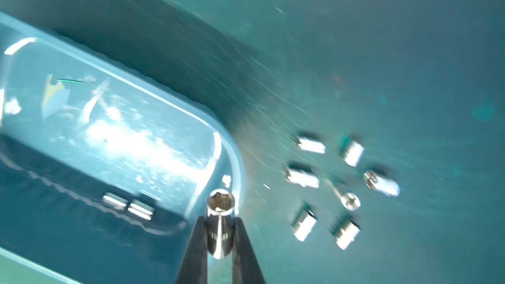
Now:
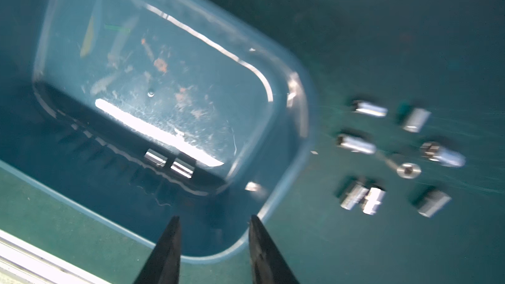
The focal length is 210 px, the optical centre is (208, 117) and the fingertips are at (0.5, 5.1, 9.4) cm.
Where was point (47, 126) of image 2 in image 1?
[5, 176]
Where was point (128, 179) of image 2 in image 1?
[89, 223]
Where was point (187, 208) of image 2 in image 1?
[148, 249]
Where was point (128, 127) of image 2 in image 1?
[87, 172]
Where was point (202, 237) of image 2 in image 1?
[158, 280]
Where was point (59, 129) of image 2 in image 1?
[18, 179]
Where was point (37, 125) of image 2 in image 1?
out of view
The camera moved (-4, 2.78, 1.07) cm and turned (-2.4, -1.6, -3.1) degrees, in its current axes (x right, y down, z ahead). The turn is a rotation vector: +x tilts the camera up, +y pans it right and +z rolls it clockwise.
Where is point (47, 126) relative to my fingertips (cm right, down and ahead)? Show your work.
Same point in image 1: (5, 176)
Lens distortion: small
Corrected for the turn = (5, 176) rotated by (2.4, 1.6, 3.1) degrees = (15, 155)
Shift in x = 15 - 47 = -32 px
Pixels from centre = 15 - 208 = -193 px
Depth = (focal length × move right - pixels from centre × move ahead) / shift = (210 × (-4) - (-193) × 1.07) / (-32) = (-840 - (-206.51)) / (-32) = -633.49 / (-32) = 19.8 cm
Right of the camera = (x - centre x) × depth / focal length = (47 - 208) × 19.8 / 210 = -15.2 cm
Down from the camera = (y - centre y) × depth / focal length = (126 - 117) × 19.8 / 210 = 0.8 cm
From the fingertips = (right, down, depth) - fingertips = (-15.2, 0.8, 19.8) - (0.5, 5.1, 9.4) = (-15.7, -4.3, 10.4) cm
Between the fingers? no
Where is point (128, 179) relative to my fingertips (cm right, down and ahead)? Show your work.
Same point in image 1: (89, 223)
Lens distortion: small
Corrected for the turn = (89, 223) rotated by (2.4, 1.6, 3.1) degrees = (94, 205)
Shift in x = 94 - 128 = -34 px
Pixels from centre = 94 - 208 = -114 px
Depth = (focal length × move right - pixels from centre × move ahead) / shift = (210 × (-4) - (-114) × 1.07) / (-34) = (-840 - (-121.98)) / (-34) = -718.02 / (-34) = 21.1 cm
Right of the camera ≈ -8.0 cm
Down from the camera ≈ 5.9 cm
From the fingertips = (right, down, depth) - fingertips = (-8.0, 5.9, 21.1) - (0.5, 5.1, 9.4) = (-8.5, 0.8, 11.7) cm
Between the fingers? no
